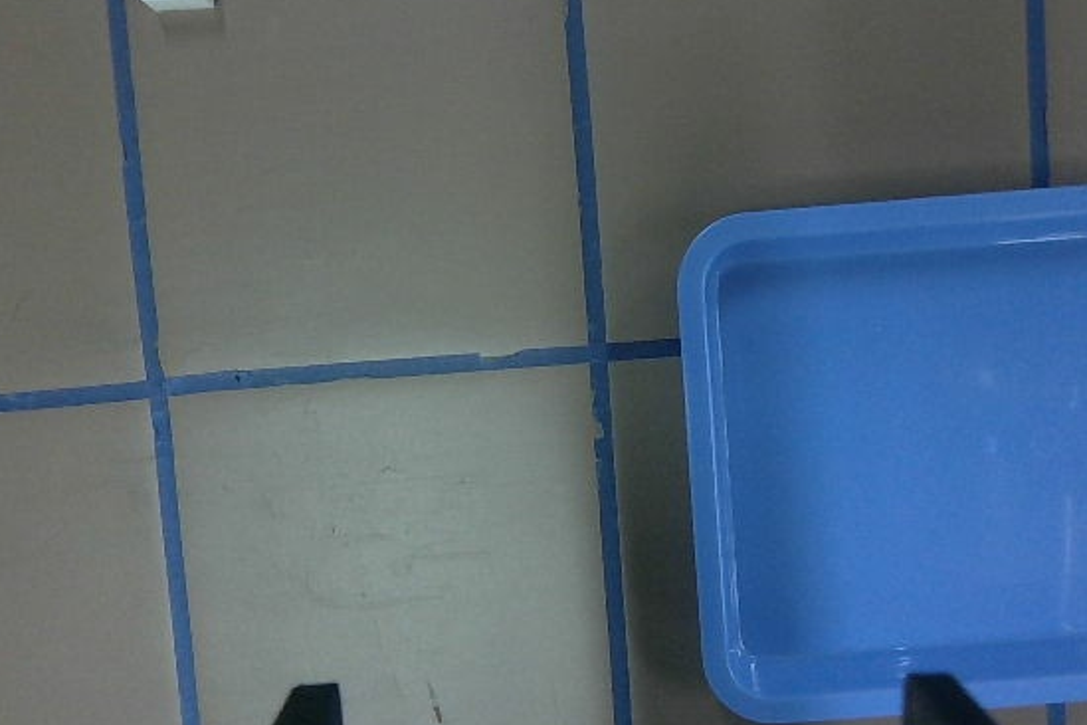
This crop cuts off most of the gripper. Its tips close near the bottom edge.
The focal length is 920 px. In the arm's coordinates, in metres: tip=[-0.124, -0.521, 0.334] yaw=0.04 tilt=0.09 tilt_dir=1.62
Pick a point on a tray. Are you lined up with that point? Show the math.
Tray: at (927, 381)
Going straight down, the gripper lands at: (572, 457)
Gap right in the image ~ 0.192 m
Gap up in the image ~ 0.038 m
Image right, in the arm's axes = (cos(yaw), sin(yaw)) = (cos(0.04), sin(0.04)) = (0.999, 0.040)
Image up, in the arm's axes = (-sin(yaw), cos(yaw)) = (-0.040, 0.999)
Move = gap right * image right + gap up * image up = 0.192 * (0.999, 0.040) + 0.038 * (-0.040, 0.999) = (0.190, 0.046) m
Goal = tip + move = (-0.124, -0.521) + (0.190, 0.046) = (0.066, -0.475) m
Distance to move = sqrt(0.190**2 + 0.046**2) = 0.195 m
Lined up (within 0.02 m)? 0.195 >= 0.02, so no
